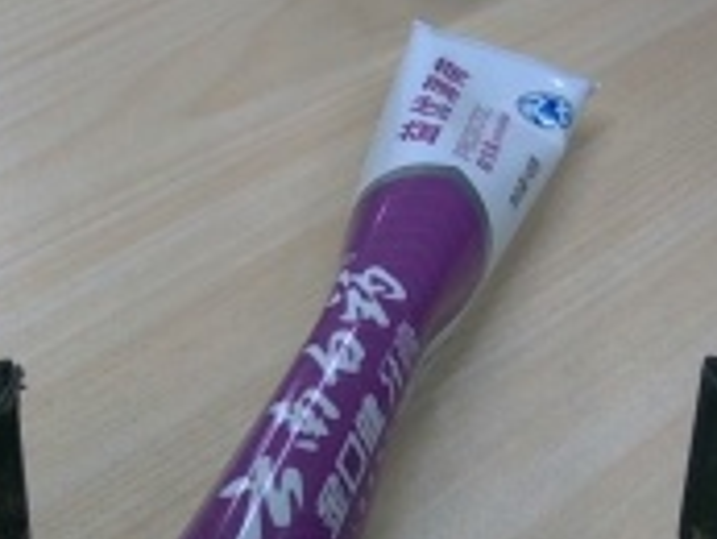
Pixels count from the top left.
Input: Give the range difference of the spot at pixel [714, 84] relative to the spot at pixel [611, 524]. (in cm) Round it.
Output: 8 centimeters
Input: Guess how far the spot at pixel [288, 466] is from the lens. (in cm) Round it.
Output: 12 centimeters
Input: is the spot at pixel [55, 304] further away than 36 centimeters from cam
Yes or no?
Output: no
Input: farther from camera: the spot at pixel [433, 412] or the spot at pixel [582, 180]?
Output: the spot at pixel [582, 180]
